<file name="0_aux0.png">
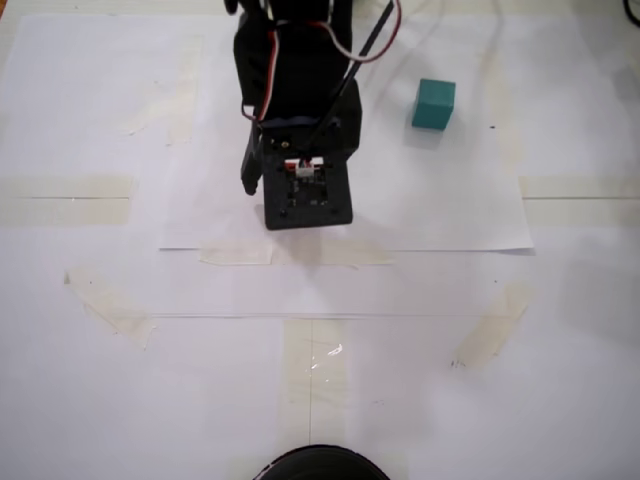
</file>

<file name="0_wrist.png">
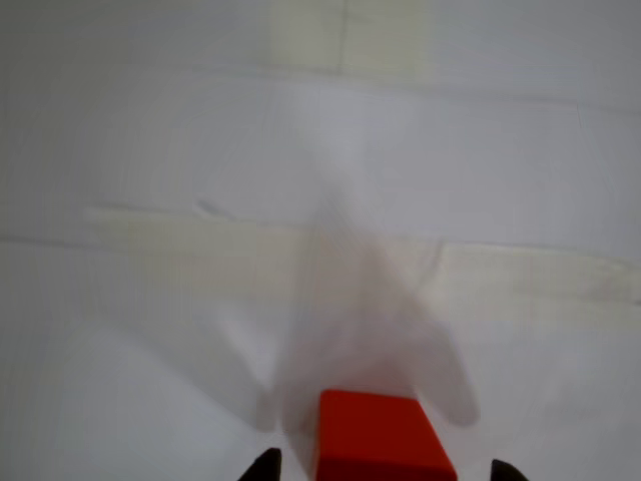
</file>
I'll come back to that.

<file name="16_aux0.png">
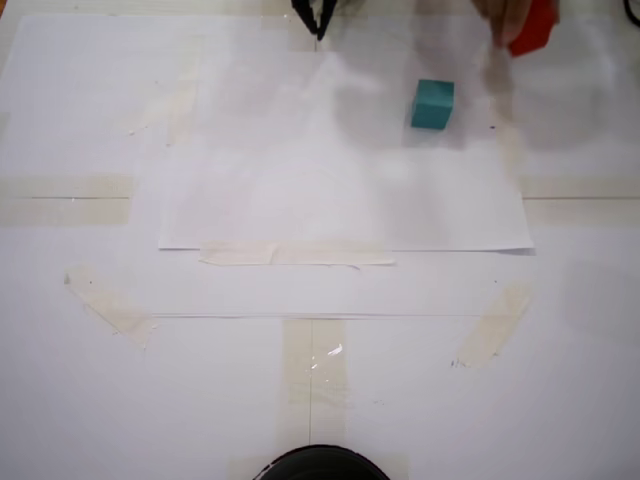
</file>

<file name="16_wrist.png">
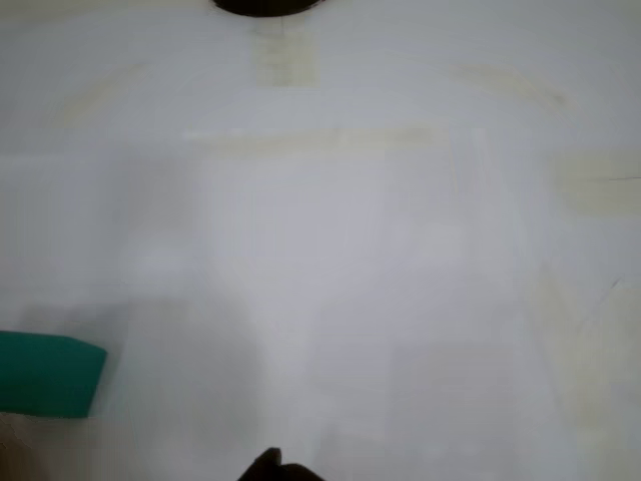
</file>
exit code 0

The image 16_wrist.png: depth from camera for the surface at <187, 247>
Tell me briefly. Around 0.18m.
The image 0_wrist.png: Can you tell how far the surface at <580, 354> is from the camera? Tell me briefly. Somewhere near 0.14m.
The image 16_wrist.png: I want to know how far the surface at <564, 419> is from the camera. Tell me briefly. About 0.15m from the camera.
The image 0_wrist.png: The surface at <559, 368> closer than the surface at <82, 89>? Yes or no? Yes
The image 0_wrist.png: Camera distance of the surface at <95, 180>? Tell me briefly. Depth: 0.16m.
